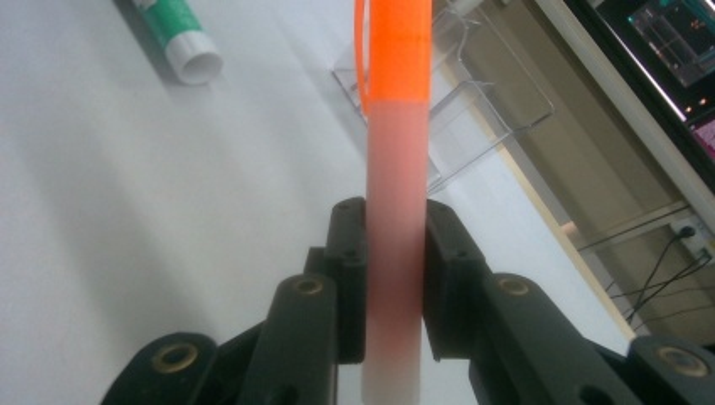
1. I need to know which is nearer the camera, the spot at pixel (675,105) or the spot at pixel (393,132).
The spot at pixel (393,132).
